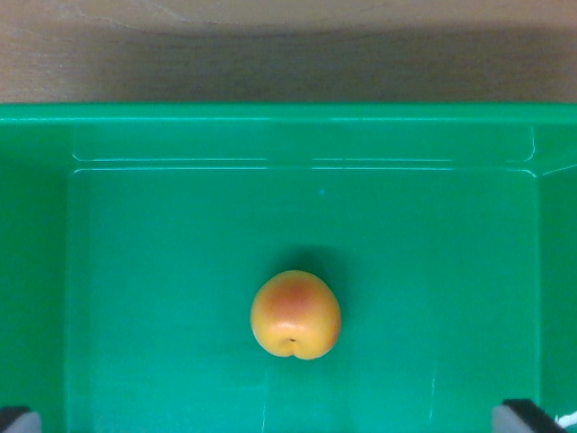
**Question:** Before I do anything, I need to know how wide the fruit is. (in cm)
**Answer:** ~6.0 cm

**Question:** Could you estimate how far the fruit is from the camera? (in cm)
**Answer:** ~45.3 cm

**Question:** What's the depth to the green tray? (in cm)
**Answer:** ~51.2 cm

